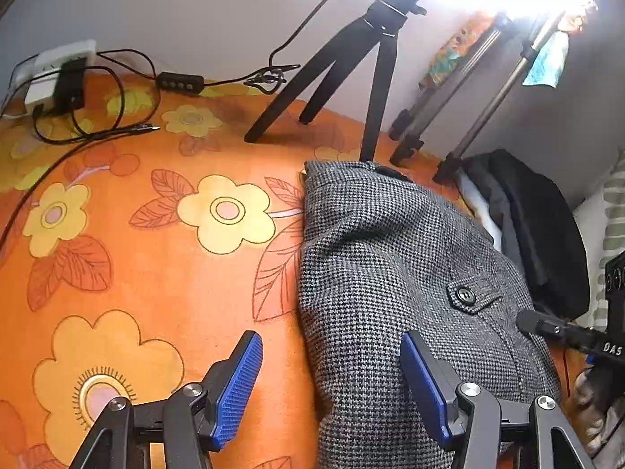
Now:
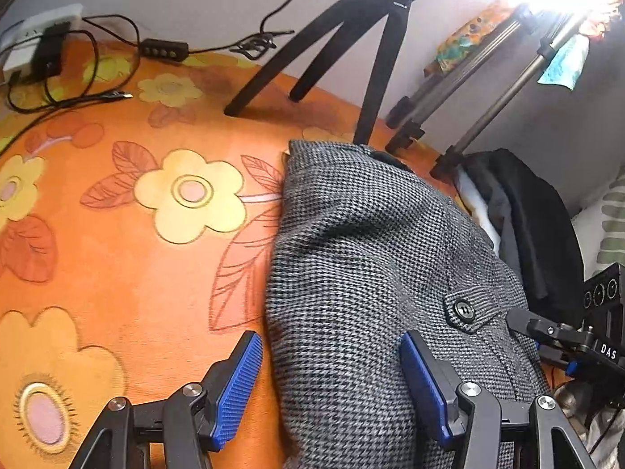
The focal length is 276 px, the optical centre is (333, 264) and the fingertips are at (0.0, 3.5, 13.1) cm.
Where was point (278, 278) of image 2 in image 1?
[307, 276]
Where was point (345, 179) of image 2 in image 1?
[355, 193]
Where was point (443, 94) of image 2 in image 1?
[437, 105]
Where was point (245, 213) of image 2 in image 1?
[274, 227]
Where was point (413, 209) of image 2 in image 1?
[414, 213]
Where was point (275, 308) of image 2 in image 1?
[307, 299]
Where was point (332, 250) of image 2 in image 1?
[349, 251]
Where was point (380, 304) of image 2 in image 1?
[391, 287]
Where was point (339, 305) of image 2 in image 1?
[357, 290]
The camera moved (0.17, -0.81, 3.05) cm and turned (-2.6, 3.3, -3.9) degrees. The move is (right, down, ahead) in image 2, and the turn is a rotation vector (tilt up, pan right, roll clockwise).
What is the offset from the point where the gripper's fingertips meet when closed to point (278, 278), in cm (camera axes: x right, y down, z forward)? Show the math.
Match in image 1: (307, 276)
Lens distortion: small
With the camera's turn undone = (307, 276) rotated by (2.6, -3.3, 3.9) degrees = (291, 261)
Shift in y = 261 - 278 = -17 px
Pixels from centre = 261 - 264 = -3 px
Depth = (focal length * move down - pixels from centre * move ahead) / shift = (276 * (-0.81) - (-3) * 3.05) / (-17) = (-223.56 - (-9.15)) / (-17) = -214.41 / (-17) = 12.6 cm
Right of the camera = (x - centre x) * depth / focal length = (278 - 333) * 12.6 / 276 = -2.5 cm
Down from the camera = (y - centre y) * depth / focal length = (278 - 264) * 12.6 / 276 = 0.6 cm
Offset = (right, down, depth) - fingertips = (-2.5, 0.6, 12.6) - (0.0, 3.5, 13.1) = (-2.5, -2.9, -0.5) cm
Would closing now pinch that exact spot? no
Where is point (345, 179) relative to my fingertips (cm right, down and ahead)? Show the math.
Match in image 1: (355, 193)
Lens distortion: small
With the camera's turn undone = (355, 193) rotated by (2.6, -3.3, 3.9) degrees = (344, 181)
Shift in y = 181 - 179 = 2 px, too small to triangulate
Depth by eye ≈ 15.0 cm
Right of the camera ≈ 0.6 cm
Down from the camera ≈ -4.8 cm
Offset = (right, down, depth) - fingertips = (0.6, -4.8, 15.0) - (0.0, 3.5, 13.1) = (0.6, -8.3, 1.9) cm
Would closing now pinch that exact spot? no
